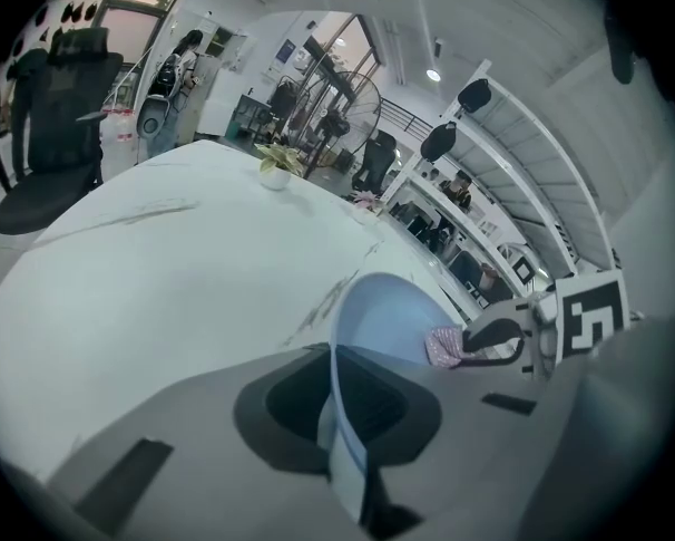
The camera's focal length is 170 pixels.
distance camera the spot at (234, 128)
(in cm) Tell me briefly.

The spot at (234, 128) appears at a camera distance of 199.3 cm.

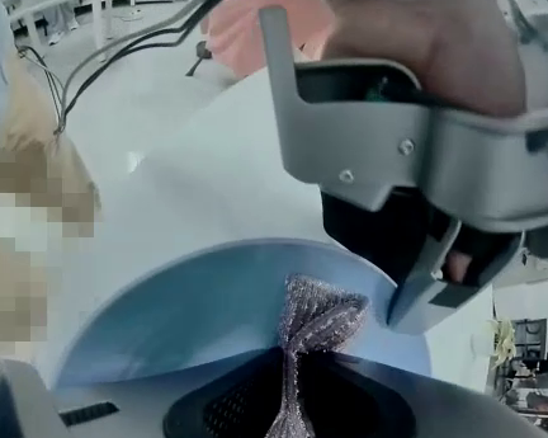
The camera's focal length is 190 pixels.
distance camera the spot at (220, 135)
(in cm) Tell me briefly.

The spot at (220, 135) appears at a camera distance of 14.7 cm.

